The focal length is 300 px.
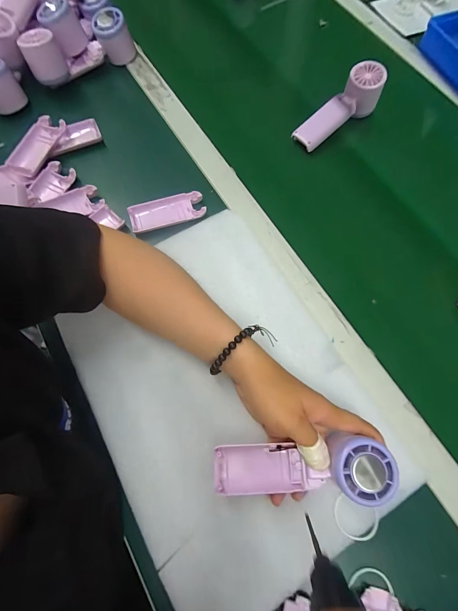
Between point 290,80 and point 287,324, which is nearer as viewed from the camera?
point 287,324

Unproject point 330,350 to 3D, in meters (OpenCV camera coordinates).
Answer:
(0.123, 0.055, 0.362)

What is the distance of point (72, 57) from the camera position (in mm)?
514

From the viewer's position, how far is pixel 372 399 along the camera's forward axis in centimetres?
34.6

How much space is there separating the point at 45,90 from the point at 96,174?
18.9cm

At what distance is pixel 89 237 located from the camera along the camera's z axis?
306 millimetres

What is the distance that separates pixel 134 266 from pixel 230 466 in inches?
8.62

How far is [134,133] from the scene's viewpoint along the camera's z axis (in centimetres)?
51.1

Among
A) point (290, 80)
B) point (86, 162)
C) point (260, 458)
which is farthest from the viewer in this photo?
point (290, 80)

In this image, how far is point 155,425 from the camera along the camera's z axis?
0.334 meters

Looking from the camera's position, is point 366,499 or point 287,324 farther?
point 287,324

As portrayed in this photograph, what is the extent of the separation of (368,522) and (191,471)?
185mm

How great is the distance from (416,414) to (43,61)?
28.33 inches

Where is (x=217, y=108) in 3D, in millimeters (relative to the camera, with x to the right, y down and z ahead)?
(-57, -956, 1447)

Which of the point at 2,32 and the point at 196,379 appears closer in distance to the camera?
the point at 196,379

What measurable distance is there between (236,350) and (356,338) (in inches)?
6.75

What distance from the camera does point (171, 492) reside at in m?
0.311

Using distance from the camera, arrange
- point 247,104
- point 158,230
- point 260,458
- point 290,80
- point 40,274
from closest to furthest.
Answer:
point 40,274, point 260,458, point 158,230, point 290,80, point 247,104

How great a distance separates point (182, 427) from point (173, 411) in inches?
0.80

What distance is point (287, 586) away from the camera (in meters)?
0.283

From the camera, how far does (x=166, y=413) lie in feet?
1.116

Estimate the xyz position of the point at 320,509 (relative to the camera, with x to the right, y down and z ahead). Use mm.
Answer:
(93, 208, 303)

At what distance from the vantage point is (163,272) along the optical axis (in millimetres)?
315
